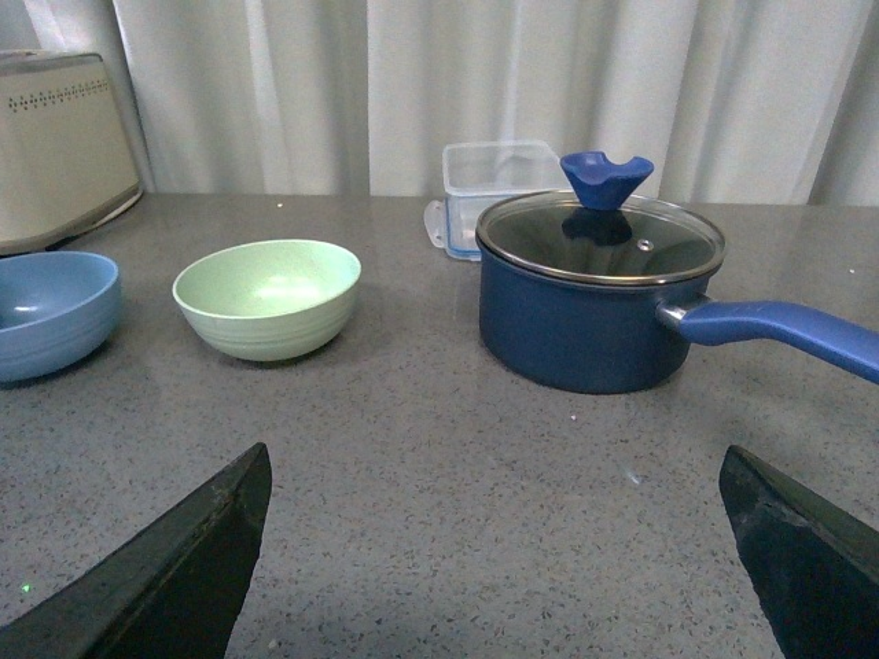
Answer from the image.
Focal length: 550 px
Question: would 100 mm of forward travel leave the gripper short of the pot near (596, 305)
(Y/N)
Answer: Y

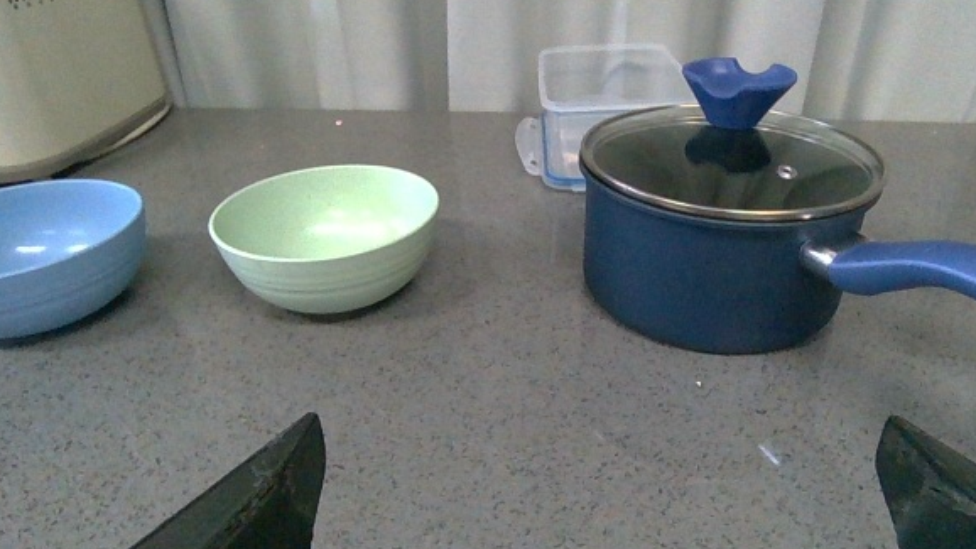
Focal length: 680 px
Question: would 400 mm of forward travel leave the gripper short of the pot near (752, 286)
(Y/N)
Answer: N

